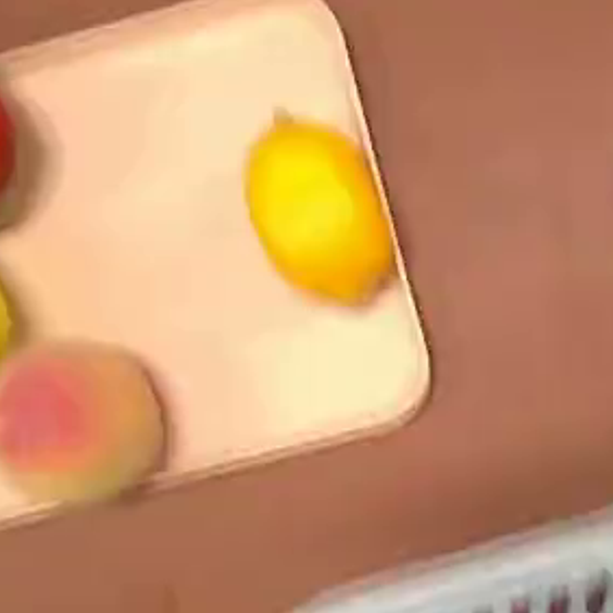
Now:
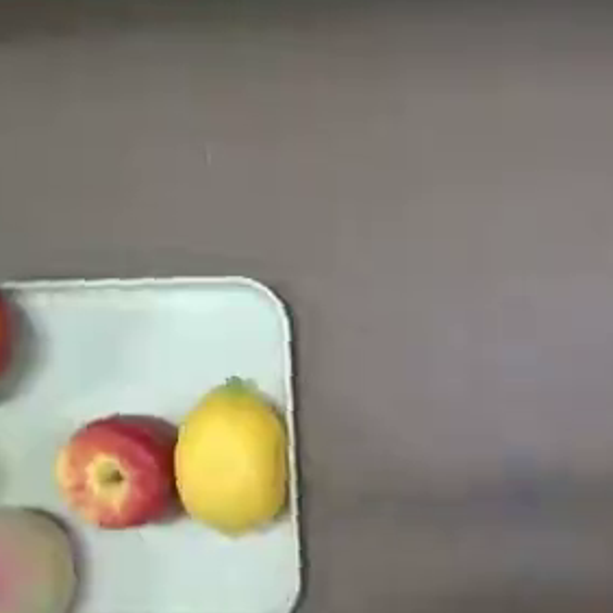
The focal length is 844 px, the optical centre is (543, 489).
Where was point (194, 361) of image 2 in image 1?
[236, 114]
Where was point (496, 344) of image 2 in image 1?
[599, 1]
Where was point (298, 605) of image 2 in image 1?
[431, 389]
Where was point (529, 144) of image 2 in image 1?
out of view
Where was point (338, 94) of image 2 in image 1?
out of view
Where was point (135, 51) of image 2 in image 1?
out of view
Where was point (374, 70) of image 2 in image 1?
out of view
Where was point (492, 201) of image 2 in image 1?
out of view
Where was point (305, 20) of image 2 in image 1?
out of view
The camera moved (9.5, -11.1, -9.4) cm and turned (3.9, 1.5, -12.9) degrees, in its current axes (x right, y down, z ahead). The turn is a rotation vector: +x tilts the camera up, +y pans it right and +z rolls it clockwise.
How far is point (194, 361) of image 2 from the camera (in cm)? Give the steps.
Match in image 1: (236, 114)
Lens distortion: small
Corrected for the turn = (236, 114) rotated by (-3.9, -1.5, 12.9) degrees = (304, 118)
Parallax in y = 118 - 361 = -243 px
Pixels from centre = 118 - 489 = -371 px
Depth = (focal length · move down - pixels from centre · move ahead) / parallax = (844 · (-11.1) - (-371) · (-9.4)) / (-243) = (-9368.4 - 3487.4) / (-243) = -12855.8 / (-243) = 52.9 cm
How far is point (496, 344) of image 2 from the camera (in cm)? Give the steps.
Match in image 1: (599, 1)
Lens distortion: small
Corrected for the turn = (599, 1) rotated by (-3.9, -1.5, 12.9) degrees = (673, 97)
Parallax in y = 97 - 344 = -247 px
Pixels from centre = 97 - 489 = -392 px
Depth = (focal length · move down - pixels from centre · move ahead) / parallax = (844 · (-11.1) - (-392) · (-9.4)) / (-247) = (-9368.4 - 3684.8) / (-247) = -13053.2 / (-247) = 52.8 cm
